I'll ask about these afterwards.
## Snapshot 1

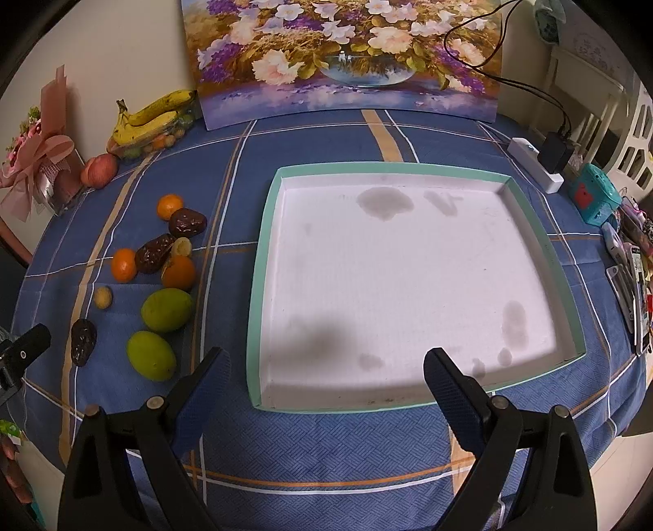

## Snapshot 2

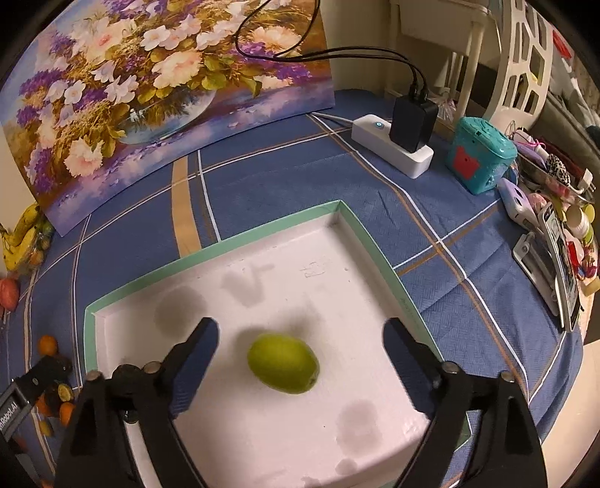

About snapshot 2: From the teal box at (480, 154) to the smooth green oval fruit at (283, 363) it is 30.4 cm.
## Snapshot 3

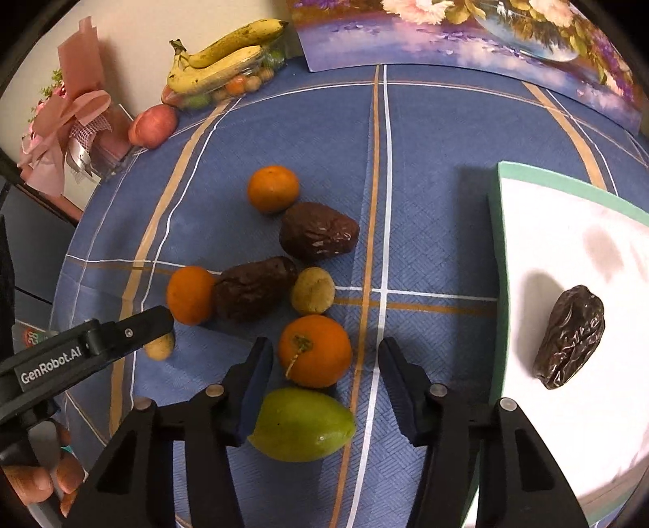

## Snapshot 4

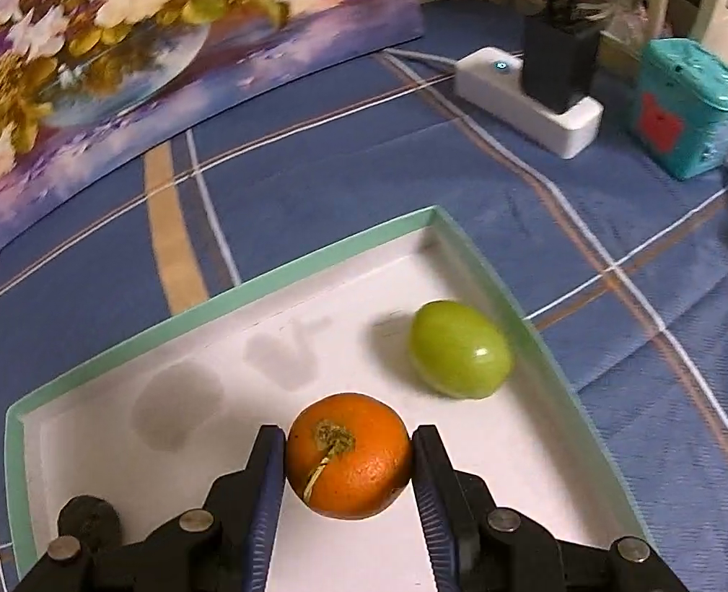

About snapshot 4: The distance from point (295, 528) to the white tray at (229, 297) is 12.1 cm.
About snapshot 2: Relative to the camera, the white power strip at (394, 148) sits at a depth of 24.8 cm.
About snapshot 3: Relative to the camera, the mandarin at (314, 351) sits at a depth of 10.5 cm.
